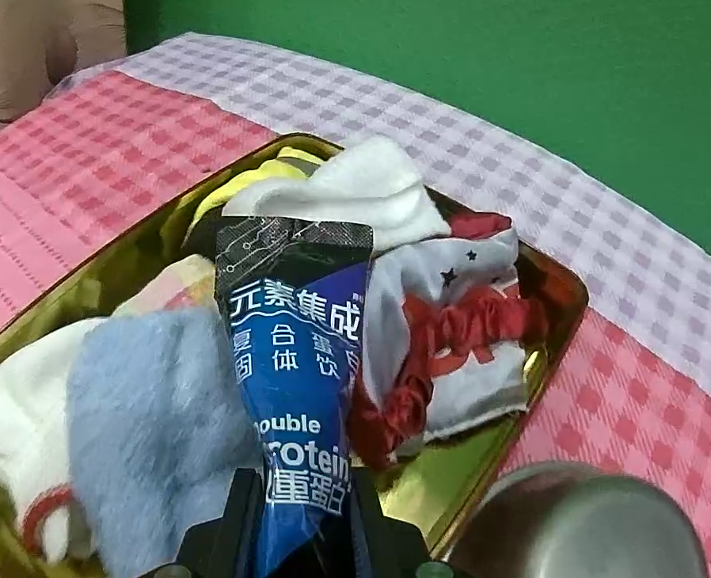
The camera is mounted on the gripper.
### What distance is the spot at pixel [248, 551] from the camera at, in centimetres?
8.0 centimetres.

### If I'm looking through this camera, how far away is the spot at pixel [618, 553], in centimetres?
12.9 centimetres.

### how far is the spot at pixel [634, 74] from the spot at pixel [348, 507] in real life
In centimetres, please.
36.4 centimetres.

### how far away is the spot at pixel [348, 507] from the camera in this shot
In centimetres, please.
9.8 centimetres.

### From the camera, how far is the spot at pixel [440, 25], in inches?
14.8 inches.

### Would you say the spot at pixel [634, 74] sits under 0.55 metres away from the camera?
Yes.

